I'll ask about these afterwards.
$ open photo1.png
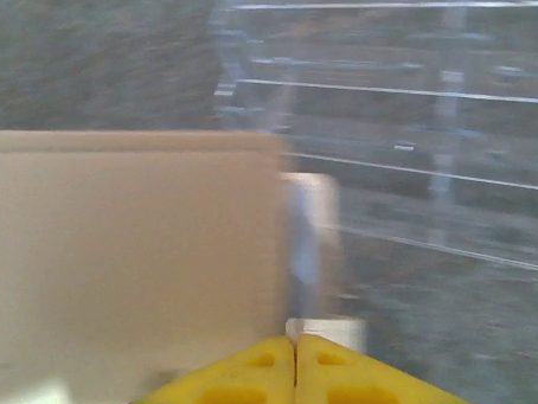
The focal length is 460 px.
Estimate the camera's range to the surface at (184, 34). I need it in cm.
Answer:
roughly 32.1 centimetres
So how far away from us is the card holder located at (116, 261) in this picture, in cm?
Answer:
roughly 8.8 centimetres
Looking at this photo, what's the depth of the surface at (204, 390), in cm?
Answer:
roughly 7.1 centimetres
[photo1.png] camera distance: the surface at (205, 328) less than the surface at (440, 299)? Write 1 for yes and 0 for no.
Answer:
1
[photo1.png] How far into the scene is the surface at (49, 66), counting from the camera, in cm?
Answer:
roughly 37.2 centimetres
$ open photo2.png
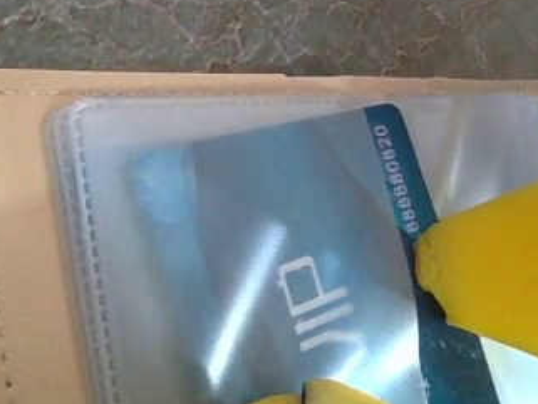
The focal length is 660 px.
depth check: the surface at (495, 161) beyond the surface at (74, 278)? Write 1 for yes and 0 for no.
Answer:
1
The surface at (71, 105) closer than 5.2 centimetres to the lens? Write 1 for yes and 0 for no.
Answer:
0
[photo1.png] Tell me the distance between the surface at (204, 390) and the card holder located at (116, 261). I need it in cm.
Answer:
roughly 3.0 centimetres
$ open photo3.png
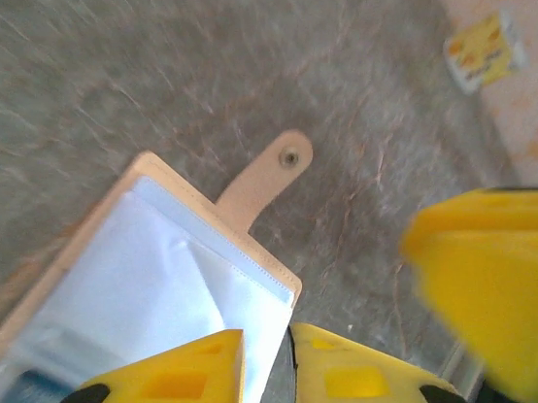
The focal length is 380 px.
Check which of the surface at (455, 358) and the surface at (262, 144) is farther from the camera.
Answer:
the surface at (455, 358)
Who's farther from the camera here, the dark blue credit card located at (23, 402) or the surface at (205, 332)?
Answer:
the surface at (205, 332)
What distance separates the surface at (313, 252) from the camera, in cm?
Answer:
roughly 22.0 centimetres
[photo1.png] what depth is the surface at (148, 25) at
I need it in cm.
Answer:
roughly 34.1 centimetres
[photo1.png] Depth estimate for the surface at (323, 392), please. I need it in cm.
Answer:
roughly 6.9 centimetres
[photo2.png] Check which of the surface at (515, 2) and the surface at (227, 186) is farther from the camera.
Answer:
the surface at (515, 2)
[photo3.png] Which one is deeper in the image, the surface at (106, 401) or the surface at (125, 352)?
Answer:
the surface at (125, 352)
